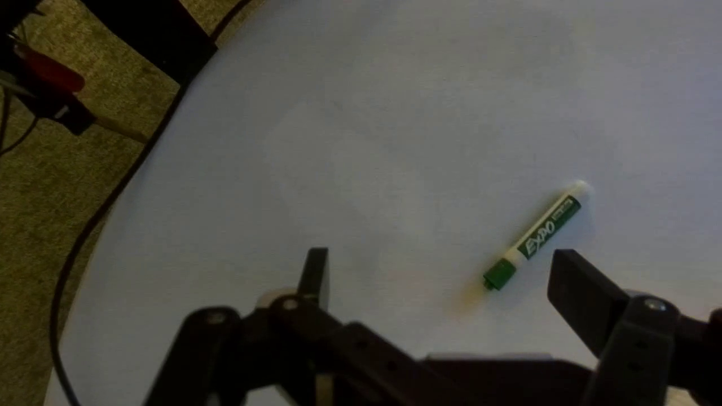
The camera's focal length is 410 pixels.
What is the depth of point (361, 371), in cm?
8.3
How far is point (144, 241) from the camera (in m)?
0.371
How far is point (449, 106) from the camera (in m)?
0.376
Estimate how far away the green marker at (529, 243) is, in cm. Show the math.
True size ~ 13.0 cm
Edges: (486, 287), (588, 185)
Apparent size = sqrt((588 - 486)**2 + (287 - 185)**2) = 144 px
Distance = focal length * true size / apparent size = 410 * 13.0 / 144 = 37.0 cm
